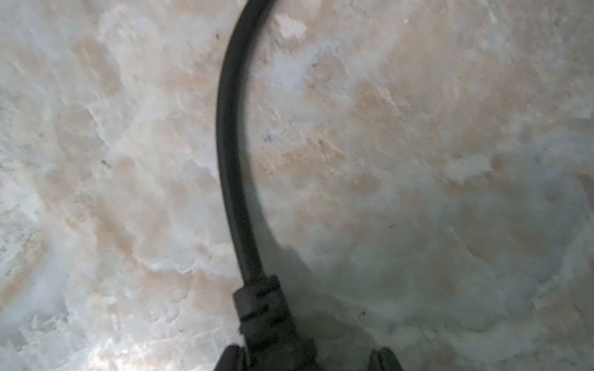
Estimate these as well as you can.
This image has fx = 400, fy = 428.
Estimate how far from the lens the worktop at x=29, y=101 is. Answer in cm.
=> 10.5 cm
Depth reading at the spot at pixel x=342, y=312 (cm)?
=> 10.1 cm
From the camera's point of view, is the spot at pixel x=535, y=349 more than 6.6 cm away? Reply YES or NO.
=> YES
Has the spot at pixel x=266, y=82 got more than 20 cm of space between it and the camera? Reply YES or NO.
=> NO
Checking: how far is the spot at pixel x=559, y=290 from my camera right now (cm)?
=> 9.6 cm
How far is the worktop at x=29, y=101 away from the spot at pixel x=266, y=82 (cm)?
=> 6.3 cm
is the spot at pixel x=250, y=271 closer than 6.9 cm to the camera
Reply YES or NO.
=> NO
